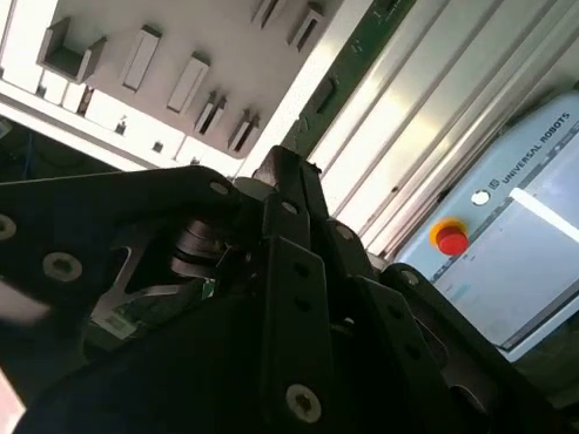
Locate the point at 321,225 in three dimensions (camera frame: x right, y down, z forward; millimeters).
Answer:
(9, 2, 133)

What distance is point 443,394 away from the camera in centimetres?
8.1

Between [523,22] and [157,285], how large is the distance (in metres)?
0.42

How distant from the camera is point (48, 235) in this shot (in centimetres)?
7.6

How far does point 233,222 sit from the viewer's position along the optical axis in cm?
11.6

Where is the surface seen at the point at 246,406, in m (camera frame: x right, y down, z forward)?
(-0.006, 0.028, 0.068)

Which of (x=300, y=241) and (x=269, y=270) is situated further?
(x=300, y=241)

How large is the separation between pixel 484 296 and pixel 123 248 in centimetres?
52.6

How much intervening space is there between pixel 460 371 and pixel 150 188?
0.264 ft

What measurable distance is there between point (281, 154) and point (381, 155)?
0.33 metres

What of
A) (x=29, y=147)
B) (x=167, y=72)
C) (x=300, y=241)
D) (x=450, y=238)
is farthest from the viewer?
(x=29, y=147)

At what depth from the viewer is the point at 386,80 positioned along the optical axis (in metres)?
0.43

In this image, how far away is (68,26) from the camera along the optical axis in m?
0.38

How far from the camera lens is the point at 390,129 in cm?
46.0

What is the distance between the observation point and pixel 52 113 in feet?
1.41

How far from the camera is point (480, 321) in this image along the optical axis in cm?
57.2

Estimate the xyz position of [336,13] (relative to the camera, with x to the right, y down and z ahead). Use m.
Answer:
(0.040, -0.175, 0.396)

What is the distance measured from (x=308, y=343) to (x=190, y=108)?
382 millimetres

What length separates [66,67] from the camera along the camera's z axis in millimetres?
373

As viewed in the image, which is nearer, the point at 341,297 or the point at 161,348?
the point at 161,348

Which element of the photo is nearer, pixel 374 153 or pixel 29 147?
pixel 374 153

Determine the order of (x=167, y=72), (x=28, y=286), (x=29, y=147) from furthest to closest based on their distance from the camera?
(x=29, y=147) > (x=167, y=72) > (x=28, y=286)
